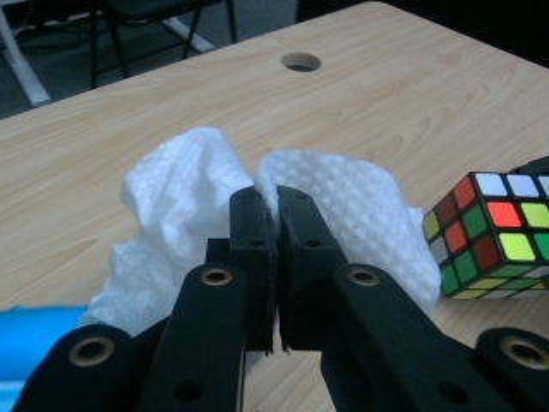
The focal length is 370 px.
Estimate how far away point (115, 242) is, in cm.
27.8
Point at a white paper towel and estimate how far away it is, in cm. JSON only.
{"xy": [184, 181], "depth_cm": 13.3}
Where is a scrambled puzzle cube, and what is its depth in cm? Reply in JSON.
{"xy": [510, 236], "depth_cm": 18.7}
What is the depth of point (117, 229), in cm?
28.6
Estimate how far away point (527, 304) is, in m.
0.250
